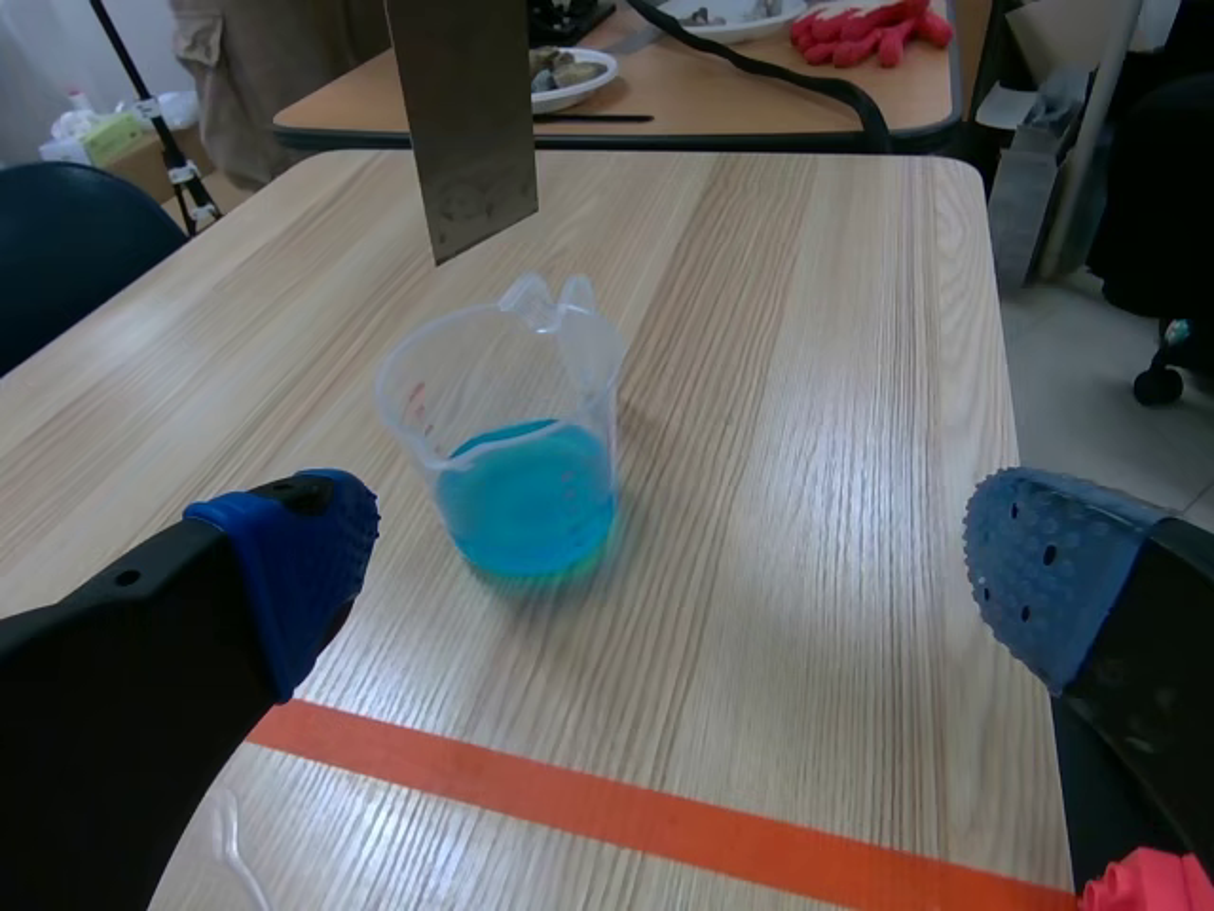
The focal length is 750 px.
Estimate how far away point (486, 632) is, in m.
0.296
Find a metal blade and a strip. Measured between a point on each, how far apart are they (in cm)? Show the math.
Metal blade: at (469, 169), depth ≈ 21.2 cm
Strip: at (744, 845), depth ≈ 22.9 cm
Offset in the image plane ≈ 21.8 cm
Depth offset = 22.9 − 21.2 = 1.7 cm
Total distance = √(offset in the image plane² + depth offset²) = √(21.8² + 1.7²) = 21.9 cm
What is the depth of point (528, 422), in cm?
34.6
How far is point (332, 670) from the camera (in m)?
0.291
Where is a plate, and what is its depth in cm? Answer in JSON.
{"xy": [558, 99], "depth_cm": 70.3}
